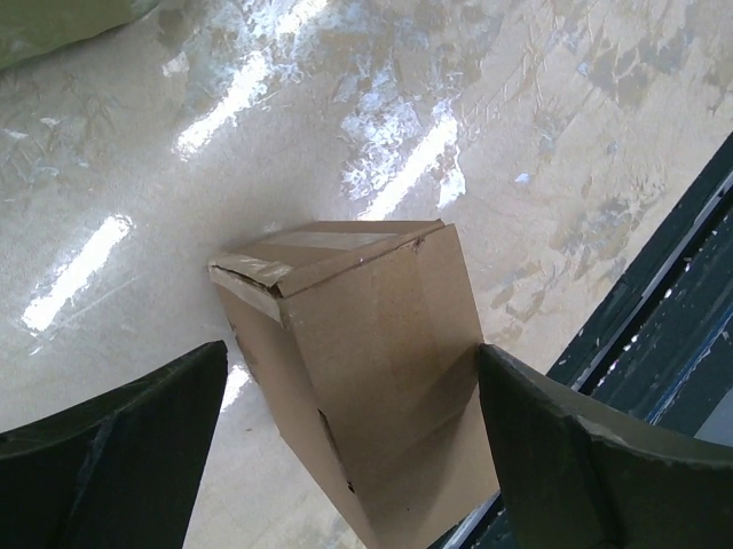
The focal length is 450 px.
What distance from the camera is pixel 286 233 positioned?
0.221 m

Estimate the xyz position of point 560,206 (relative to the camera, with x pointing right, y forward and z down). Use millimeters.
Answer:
(118, 282, -45)

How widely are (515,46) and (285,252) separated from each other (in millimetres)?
189

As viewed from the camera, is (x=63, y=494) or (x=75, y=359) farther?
(x=75, y=359)

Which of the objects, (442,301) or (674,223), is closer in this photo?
(442,301)

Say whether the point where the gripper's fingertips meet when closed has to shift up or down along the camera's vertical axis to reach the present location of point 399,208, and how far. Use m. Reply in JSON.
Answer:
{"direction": "up", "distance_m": 0.063}

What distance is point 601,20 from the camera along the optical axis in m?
0.265

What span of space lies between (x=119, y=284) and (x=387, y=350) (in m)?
0.150

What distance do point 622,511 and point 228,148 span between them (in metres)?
0.209

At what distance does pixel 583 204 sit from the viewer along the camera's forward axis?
287 mm

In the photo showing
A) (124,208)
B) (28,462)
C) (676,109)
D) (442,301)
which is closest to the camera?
(28,462)

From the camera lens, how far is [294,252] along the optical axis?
154 millimetres

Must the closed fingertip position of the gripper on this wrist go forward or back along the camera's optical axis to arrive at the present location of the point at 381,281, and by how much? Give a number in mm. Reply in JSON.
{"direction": "back", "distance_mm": 19}

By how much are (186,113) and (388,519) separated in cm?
19.1

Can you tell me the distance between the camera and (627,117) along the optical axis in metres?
0.284

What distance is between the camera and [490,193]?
264 millimetres

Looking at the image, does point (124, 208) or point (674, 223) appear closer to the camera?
point (124, 208)

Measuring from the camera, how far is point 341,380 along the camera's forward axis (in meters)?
0.127

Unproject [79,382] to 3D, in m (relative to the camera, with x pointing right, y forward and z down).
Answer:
(-0.143, 0.214, 0.051)

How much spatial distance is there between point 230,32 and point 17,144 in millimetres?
105

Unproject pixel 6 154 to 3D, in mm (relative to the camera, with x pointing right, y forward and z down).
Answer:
(-157, 188, -53)

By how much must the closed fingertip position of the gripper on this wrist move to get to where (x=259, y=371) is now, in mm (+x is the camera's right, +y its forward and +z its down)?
(-45, 58, 19)

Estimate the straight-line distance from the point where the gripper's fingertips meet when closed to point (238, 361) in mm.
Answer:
111

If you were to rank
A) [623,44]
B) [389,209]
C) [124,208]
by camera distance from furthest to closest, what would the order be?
[623,44] → [389,209] → [124,208]

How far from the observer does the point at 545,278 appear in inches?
11.38

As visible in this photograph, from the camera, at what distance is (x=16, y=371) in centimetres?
20.5

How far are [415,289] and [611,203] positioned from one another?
0.222 meters
